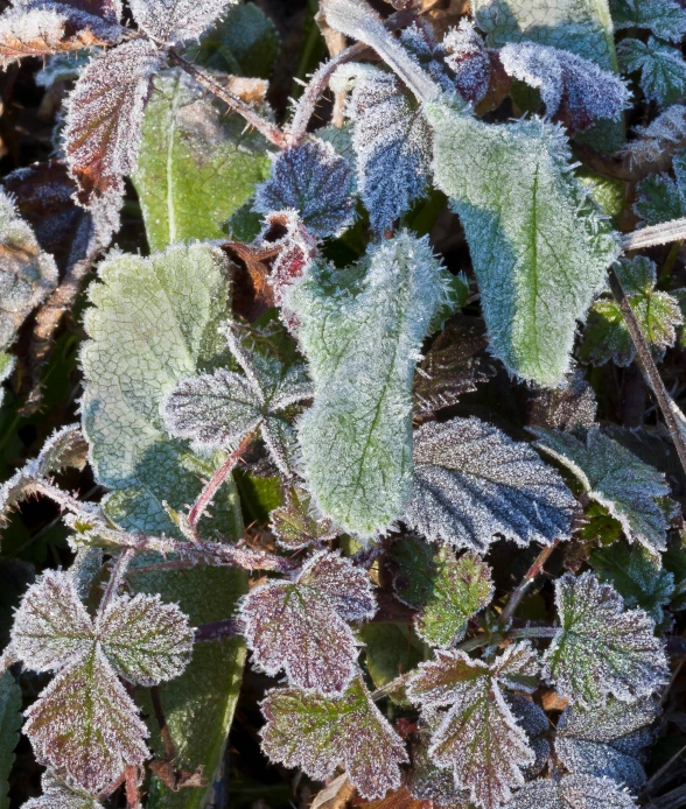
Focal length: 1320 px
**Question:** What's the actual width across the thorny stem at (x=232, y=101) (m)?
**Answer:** 0.003 metres.

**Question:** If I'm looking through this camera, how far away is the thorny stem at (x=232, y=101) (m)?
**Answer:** 0.368 metres.

